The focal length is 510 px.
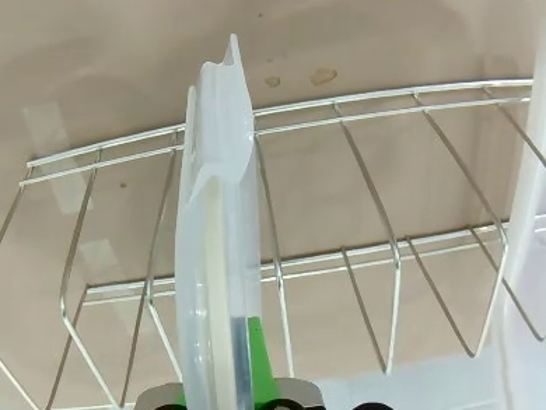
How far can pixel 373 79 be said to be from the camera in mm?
223

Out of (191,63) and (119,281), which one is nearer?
(191,63)

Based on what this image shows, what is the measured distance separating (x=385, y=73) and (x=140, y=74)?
108 millimetres

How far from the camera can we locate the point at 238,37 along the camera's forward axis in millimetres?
207

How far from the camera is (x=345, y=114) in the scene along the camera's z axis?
0.231 metres

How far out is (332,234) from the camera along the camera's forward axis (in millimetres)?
270

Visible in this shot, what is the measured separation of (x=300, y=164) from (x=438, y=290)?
129 mm

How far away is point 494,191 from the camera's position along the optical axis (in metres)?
0.263

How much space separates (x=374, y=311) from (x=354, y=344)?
0.033m

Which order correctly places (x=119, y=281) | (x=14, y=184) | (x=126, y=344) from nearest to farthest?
(x=14, y=184) < (x=119, y=281) < (x=126, y=344)

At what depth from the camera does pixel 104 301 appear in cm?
28.3

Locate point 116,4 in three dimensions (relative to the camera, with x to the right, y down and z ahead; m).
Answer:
(-0.063, -0.084, 0.193)

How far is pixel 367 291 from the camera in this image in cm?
29.7

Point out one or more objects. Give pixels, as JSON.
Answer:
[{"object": "wire rack", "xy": [356, 279]}, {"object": "clear plastic lid", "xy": [217, 237]}]

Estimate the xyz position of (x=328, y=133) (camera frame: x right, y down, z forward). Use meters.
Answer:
(0.026, -0.033, 0.236)

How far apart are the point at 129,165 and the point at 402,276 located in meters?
0.167

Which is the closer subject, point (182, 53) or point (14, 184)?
point (182, 53)

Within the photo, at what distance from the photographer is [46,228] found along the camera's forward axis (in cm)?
25.3
